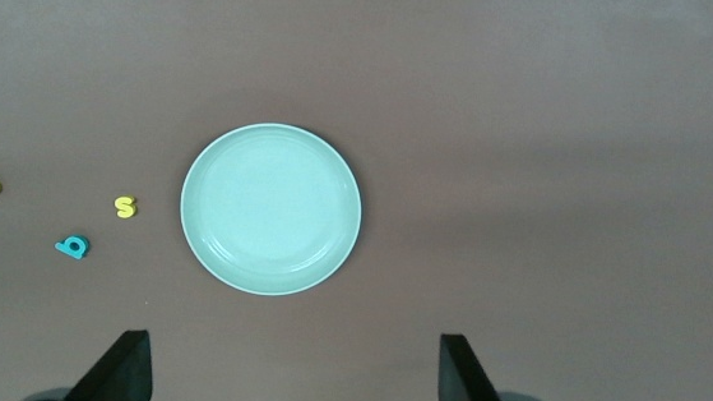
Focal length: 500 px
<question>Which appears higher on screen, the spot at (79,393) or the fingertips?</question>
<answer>The fingertips</answer>
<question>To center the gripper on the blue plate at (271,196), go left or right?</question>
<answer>Left</answer>
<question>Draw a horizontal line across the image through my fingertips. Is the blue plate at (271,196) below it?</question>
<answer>No</answer>
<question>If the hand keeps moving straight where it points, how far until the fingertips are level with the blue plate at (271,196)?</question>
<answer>39.6cm</answer>
